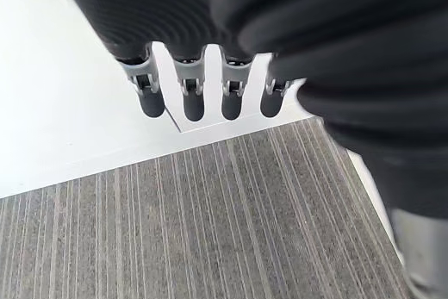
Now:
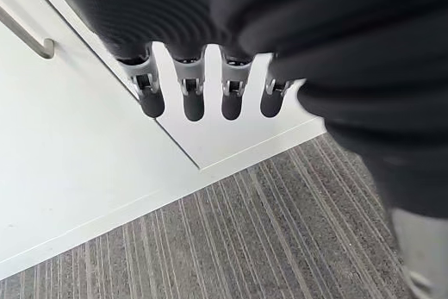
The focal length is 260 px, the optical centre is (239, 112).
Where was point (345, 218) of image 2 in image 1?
[305, 198]
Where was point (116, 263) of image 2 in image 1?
[85, 207]
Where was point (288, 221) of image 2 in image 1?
[254, 193]
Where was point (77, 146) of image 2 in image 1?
[63, 88]
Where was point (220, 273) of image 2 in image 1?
[183, 230]
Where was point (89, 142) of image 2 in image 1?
[75, 86]
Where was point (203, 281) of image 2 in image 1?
[167, 235]
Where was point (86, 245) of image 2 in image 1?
[57, 186]
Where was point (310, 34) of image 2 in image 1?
on the gripper
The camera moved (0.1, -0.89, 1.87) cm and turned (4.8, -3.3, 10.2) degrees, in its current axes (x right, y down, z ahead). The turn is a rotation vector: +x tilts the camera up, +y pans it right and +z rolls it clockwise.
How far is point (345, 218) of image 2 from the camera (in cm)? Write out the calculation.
Match in image 1: (305, 198)
Lens distortion: small
Without the rotation = (305, 198) rotated by (-4.8, 3.3, -10.2) degrees = (340, 209)
Disparity in y = 209 − 218 = -9 px, too small to triangulate
Depth ≈ 51.8 cm
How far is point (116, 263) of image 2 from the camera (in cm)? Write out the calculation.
Match in image 1: (85, 207)
Lens distortion: small
Without the rotation = (85, 207) rotated by (-4.8, 3.3, -10.2) degrees = (120, 254)
Disparity in y = 254 − 263 = -9 px, too small to triangulate
Depth ≈ 60.2 cm
